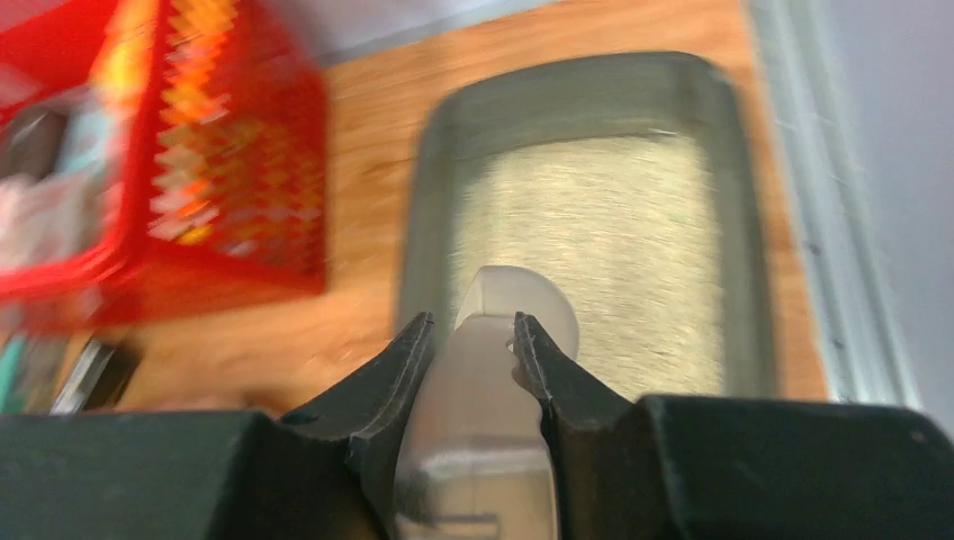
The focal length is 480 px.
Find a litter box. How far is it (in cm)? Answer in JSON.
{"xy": [650, 100], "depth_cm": 35.8}
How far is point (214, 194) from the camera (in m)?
0.35
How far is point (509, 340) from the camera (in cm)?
12.8
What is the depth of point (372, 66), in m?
0.55
